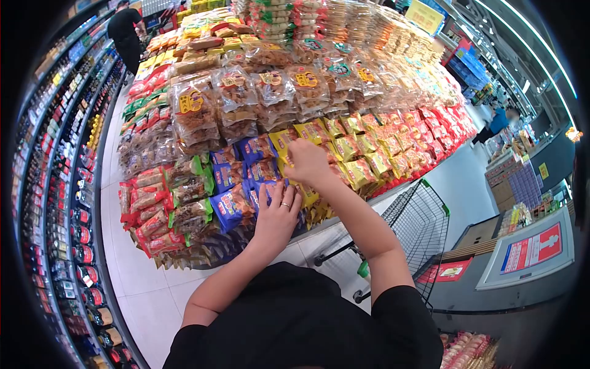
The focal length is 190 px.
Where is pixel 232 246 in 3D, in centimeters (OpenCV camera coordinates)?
(-20.4, 19.2, 51.9)

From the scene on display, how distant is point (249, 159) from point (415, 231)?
1.342 metres

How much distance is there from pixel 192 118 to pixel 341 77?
40.7 cm

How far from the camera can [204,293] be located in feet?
1.049

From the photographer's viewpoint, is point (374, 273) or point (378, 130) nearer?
point (374, 273)

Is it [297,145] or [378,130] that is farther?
[378,130]

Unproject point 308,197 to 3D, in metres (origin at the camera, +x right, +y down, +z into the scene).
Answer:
(0.021, 0.035, 0.449)

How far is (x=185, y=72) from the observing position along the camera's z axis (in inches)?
16.14

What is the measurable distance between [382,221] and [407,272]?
0.124 m

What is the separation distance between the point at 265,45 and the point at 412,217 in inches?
56.09

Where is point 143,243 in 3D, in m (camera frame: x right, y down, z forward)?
(-0.390, 0.150, 0.328)

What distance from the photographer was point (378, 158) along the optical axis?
53.0 centimetres

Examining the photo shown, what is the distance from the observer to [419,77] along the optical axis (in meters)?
0.643

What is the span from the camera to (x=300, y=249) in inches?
59.03

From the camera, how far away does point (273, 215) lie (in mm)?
380

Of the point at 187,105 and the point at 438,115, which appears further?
the point at 438,115

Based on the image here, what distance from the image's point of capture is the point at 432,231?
3.563ft

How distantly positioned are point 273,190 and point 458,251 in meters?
1.834

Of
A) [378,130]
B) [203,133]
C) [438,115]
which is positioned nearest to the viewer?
[203,133]

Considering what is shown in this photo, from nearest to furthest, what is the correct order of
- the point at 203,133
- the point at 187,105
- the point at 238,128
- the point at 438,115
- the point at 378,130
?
the point at 187,105 → the point at 203,133 → the point at 238,128 → the point at 378,130 → the point at 438,115

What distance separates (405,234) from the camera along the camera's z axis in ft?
4.007

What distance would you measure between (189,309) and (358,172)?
0.544 meters

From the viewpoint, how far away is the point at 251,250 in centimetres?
34.6
